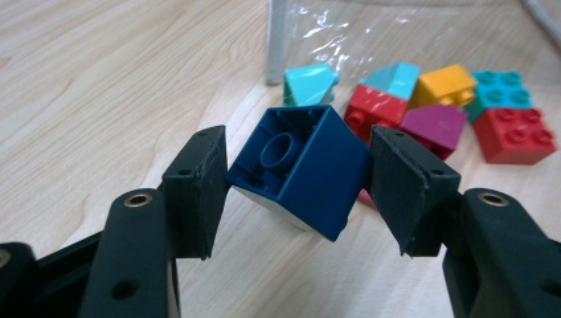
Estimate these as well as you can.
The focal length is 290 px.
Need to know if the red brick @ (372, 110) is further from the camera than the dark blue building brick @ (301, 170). Yes
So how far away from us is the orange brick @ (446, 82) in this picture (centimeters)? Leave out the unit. 17.7
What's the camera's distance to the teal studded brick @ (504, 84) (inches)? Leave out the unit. 7.6
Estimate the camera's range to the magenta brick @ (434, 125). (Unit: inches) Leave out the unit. 6.3
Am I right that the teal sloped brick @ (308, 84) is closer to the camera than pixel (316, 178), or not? No
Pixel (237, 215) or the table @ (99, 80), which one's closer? pixel (237, 215)
